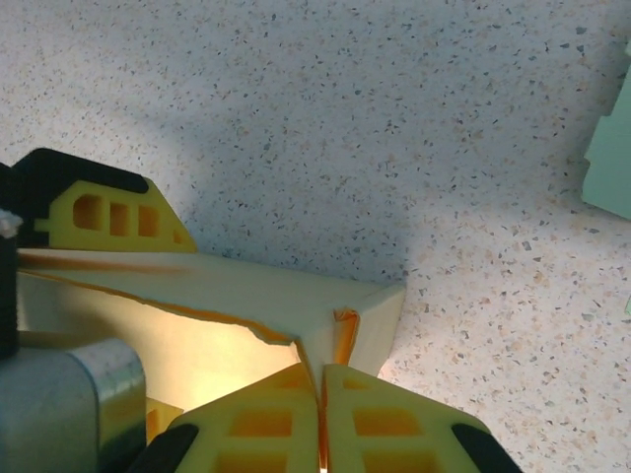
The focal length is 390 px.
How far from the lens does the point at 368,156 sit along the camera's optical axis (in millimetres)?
215

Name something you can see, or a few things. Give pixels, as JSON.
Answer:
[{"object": "box", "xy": [227, 295]}]

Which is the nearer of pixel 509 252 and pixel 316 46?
pixel 509 252

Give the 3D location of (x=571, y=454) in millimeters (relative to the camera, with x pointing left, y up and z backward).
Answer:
(-114, -96, -171)

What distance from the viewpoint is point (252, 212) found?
0.238 m

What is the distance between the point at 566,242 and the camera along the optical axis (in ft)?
0.583

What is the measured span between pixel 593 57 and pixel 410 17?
0.092m

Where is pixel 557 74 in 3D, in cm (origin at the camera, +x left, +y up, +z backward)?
(-11.6, 8.0, -18.4)

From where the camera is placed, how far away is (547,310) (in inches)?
7.03

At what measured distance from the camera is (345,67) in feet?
0.733

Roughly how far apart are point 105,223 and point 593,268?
0.199m

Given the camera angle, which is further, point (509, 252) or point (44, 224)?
point (509, 252)

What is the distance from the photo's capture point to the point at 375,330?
147 millimetres

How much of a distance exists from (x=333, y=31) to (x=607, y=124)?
0.152m

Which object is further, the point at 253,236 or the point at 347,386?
the point at 253,236

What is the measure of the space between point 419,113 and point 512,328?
11.9 cm

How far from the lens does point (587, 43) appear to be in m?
0.181

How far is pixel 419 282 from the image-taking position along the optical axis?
0.200 m
